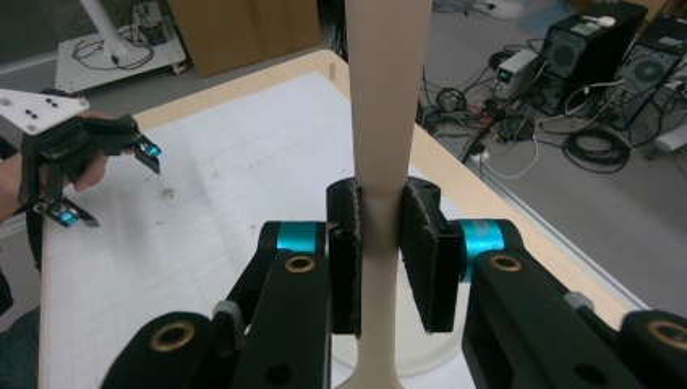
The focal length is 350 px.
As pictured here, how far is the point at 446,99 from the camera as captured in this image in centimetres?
172.0

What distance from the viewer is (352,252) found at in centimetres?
7.5

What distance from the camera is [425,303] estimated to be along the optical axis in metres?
0.083

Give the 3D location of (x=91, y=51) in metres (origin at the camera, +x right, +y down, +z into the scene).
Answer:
(-1.538, -0.875, 2.136)

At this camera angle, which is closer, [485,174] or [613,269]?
[613,269]

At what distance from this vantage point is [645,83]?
4.246 feet

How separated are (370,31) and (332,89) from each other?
0.619 meters

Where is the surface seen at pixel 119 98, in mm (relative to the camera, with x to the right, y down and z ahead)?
(-1232, -529, 1925)

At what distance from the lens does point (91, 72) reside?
6.447ft

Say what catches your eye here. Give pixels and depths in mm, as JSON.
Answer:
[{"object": "handle", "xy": [388, 98], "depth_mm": 79}]

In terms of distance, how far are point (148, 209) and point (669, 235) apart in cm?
151.6

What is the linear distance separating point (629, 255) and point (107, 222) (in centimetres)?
141.5

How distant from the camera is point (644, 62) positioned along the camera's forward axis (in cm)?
127.6

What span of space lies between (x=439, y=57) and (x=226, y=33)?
1170 mm

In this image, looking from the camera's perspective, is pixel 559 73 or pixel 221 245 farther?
pixel 559 73

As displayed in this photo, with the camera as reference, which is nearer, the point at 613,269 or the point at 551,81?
the point at 613,269

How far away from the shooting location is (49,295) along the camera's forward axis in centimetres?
42.5

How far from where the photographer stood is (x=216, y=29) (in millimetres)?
1807
